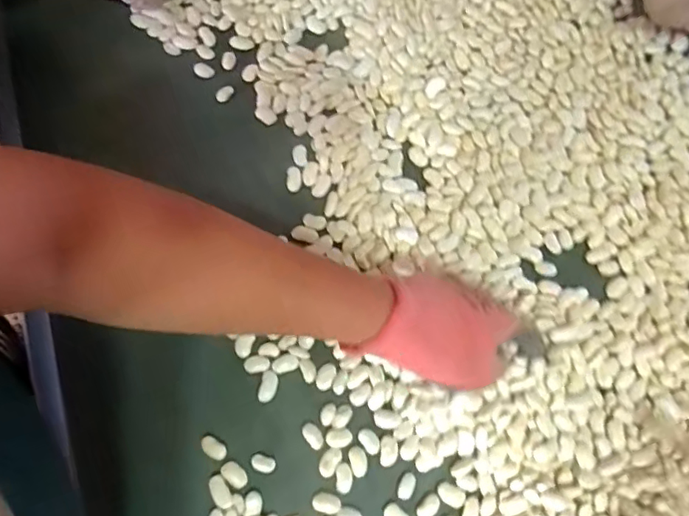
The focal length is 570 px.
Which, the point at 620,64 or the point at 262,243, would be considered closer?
the point at 262,243

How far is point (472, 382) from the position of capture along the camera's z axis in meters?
0.372

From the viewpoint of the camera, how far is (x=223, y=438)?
0.447m

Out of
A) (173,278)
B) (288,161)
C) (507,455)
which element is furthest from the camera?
(288,161)

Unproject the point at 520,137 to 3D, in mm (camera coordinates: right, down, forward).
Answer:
(160, -110, 518)

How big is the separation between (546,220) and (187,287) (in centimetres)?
32.4

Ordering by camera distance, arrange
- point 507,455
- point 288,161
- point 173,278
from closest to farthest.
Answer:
point 173,278 < point 507,455 < point 288,161

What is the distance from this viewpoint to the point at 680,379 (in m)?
0.451

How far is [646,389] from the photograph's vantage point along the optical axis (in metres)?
0.456

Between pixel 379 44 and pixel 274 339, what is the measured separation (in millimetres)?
292

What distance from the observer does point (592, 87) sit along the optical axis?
0.533 metres

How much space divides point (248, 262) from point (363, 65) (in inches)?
11.40

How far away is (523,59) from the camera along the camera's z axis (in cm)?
53.8

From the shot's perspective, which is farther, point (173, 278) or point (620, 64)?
point (620, 64)

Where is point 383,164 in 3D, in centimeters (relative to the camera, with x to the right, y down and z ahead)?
(3.5, -8.5, 51.2)

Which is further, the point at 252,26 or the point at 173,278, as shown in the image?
the point at 252,26

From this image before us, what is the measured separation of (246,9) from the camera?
1.817ft

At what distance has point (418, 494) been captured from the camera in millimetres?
436

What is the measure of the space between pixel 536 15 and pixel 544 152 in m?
0.152

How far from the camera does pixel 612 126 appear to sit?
519mm

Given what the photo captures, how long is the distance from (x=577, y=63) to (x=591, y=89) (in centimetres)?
3.0

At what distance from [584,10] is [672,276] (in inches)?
10.86

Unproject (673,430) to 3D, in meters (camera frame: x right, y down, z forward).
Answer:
(0.256, 0.135, 0.443)
